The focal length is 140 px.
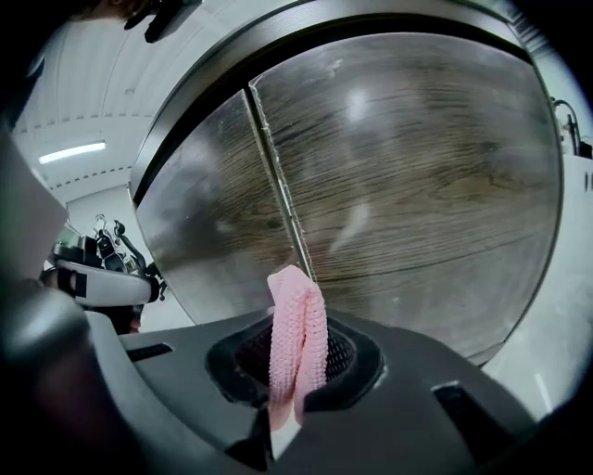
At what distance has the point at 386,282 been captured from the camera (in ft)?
0.361

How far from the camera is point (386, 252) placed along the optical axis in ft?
0.331

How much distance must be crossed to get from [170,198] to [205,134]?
113mm

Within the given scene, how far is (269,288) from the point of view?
0.506 ft

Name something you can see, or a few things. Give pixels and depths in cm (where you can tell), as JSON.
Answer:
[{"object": "wood-grain cabinet doors", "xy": [417, 168], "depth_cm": 7.3}, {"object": "folded pink cloth", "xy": [296, 335]}]

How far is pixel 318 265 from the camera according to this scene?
0.124m

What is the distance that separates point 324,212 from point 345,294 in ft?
0.269

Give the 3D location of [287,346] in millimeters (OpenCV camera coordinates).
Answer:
(-5, 62, 67)

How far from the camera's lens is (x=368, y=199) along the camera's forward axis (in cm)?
9.2

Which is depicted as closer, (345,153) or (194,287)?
(345,153)

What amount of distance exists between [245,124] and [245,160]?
1.27 inches

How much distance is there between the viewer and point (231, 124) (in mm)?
100

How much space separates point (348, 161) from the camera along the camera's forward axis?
87 millimetres

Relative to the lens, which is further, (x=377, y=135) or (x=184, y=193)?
(x=184, y=193)

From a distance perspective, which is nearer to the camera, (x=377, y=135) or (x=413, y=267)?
(x=377, y=135)

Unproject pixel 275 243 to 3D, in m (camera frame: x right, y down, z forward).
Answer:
(-0.020, 0.007, 0.129)

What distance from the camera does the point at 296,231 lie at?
0.119m

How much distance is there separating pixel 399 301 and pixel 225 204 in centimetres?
19.8
